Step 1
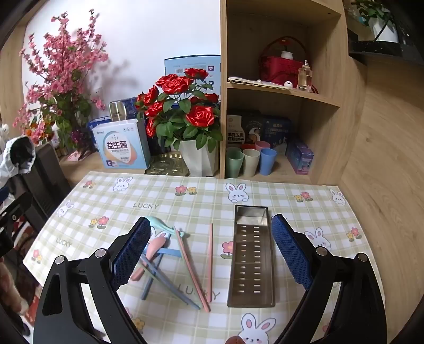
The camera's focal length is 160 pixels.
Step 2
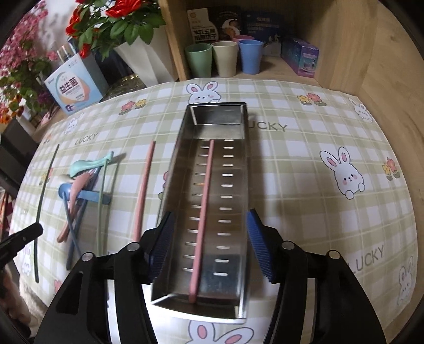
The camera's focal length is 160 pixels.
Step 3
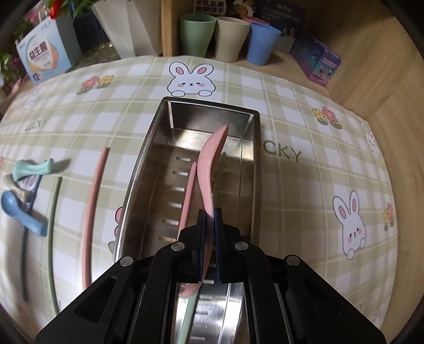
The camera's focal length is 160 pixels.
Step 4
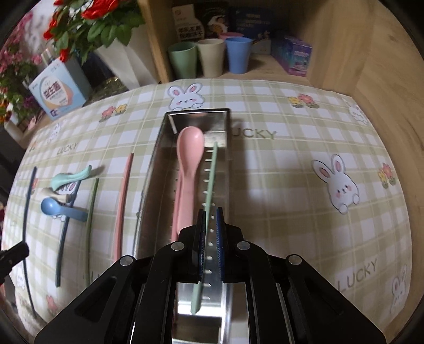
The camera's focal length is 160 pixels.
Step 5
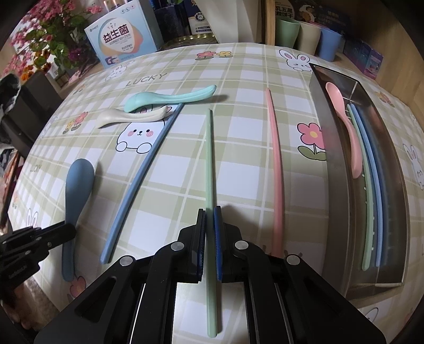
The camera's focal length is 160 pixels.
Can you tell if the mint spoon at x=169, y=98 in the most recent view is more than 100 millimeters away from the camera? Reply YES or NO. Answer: YES
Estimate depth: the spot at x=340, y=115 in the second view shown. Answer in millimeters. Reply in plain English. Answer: 266 millimeters.
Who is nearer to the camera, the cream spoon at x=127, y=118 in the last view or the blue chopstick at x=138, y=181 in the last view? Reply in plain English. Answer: That's the blue chopstick.
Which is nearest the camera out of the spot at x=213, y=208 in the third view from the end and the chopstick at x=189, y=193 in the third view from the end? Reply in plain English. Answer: The spot at x=213, y=208 in the third view from the end sits closer.
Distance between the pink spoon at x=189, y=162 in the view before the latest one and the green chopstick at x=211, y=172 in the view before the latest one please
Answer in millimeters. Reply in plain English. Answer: About 32 millimeters apart.
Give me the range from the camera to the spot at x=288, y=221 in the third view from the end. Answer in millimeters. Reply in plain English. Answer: I'd estimate 149 millimeters.
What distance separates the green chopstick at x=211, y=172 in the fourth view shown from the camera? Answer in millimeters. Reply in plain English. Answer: About 214 millimeters from the camera.
